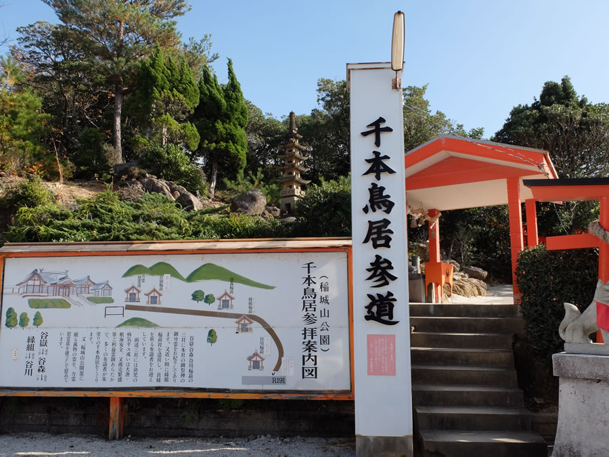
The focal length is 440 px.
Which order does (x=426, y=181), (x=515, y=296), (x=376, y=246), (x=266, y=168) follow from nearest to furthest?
(x=376, y=246) < (x=515, y=296) < (x=426, y=181) < (x=266, y=168)

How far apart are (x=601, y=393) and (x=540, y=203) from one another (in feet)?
43.1

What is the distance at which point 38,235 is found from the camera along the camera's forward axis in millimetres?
8664

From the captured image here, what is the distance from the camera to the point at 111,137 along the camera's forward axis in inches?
817

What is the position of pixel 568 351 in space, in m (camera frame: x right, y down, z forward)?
(2.33, 1.08, 3.88)

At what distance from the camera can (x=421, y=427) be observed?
4523mm

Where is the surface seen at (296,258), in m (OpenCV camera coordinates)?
(-0.10, 0.35, 5.00)

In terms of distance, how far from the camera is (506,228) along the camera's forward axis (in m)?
15.8

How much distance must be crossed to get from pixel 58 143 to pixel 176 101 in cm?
609

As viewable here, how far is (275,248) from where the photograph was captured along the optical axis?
498cm

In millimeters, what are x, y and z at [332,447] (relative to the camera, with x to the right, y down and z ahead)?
(301, 2341, 4703)

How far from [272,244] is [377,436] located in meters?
2.26

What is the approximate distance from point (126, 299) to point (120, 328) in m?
0.33

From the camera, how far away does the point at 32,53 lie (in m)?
20.8

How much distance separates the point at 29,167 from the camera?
47.7 ft

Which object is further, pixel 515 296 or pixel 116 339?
pixel 515 296

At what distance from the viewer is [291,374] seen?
4.80 m

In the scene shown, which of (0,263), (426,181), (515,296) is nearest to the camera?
(0,263)

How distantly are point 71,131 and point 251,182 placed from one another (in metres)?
9.02

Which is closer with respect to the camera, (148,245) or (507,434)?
(507,434)

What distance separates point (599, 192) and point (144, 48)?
67.8 ft

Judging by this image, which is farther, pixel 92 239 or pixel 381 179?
pixel 92 239

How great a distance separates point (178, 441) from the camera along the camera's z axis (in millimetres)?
4922
